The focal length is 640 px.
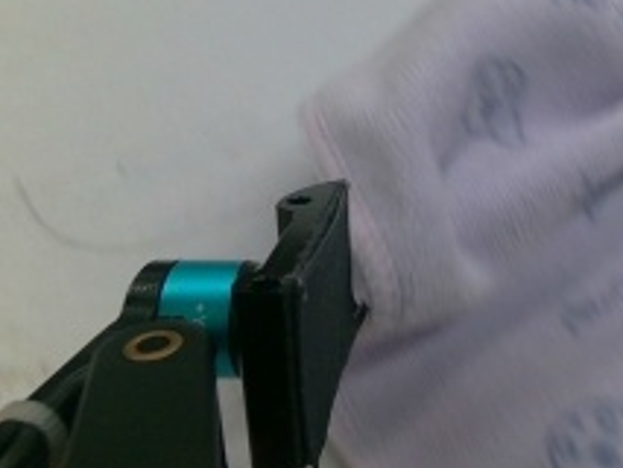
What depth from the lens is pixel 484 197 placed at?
0.116 m

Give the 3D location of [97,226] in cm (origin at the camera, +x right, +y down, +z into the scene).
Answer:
(-5.0, -0.2, 16.6)

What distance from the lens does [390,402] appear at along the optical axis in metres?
0.134

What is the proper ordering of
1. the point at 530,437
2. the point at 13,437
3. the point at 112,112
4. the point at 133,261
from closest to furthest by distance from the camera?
the point at 13,437 → the point at 530,437 → the point at 133,261 → the point at 112,112

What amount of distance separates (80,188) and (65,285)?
29 mm

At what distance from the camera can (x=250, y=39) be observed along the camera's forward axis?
211 mm

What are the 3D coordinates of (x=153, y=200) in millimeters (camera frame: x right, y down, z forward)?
(-39, -9, 170)

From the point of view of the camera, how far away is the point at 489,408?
0.132 m

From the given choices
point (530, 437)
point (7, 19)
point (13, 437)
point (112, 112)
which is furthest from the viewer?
point (7, 19)

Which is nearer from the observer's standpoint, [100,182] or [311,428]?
[311,428]

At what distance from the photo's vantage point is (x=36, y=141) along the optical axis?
185mm

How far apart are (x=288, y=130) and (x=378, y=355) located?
0.251 ft

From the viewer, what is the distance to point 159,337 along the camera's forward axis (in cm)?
7.4

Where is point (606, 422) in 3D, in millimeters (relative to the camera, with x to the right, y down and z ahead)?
(63, 41, 128)

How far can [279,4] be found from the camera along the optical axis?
222 millimetres

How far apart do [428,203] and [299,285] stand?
0.039 m

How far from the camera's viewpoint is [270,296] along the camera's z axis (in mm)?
73

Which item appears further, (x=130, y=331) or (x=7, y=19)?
(x=7, y=19)

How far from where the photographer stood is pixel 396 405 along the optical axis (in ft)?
0.439

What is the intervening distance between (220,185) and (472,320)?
0.075m

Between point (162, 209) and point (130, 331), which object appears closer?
point (130, 331)

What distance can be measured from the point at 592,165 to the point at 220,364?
90 millimetres
